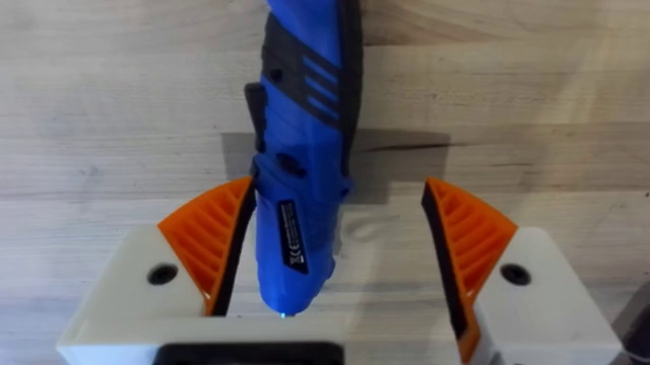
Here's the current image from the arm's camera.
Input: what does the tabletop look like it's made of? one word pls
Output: Wood
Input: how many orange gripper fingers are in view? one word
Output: Two
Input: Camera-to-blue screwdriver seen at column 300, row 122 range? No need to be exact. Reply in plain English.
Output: The scene depth at the blue screwdriver seen at column 300, row 122 is 18cm.
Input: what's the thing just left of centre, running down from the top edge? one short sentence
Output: It's a blue and black handheld power tool, likely an electric screwdriver.
